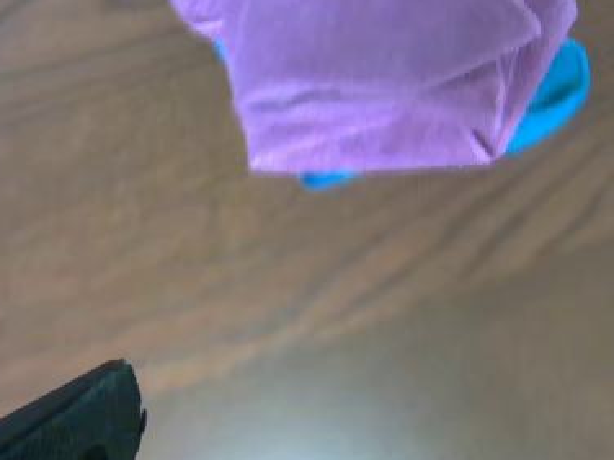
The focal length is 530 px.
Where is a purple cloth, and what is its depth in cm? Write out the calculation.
Pixel: (386, 22)
Endpoints: (222, 44), (560, 44)
Size in the image = 560 − 222 = 338 px
Actual size ≈ 18.4 cm
Depth = focal length × actual size / size in the image = 530 × 18.4 / 338 = 28.9 cm
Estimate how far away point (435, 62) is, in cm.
26.7
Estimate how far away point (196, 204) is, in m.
0.321
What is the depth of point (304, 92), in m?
0.261
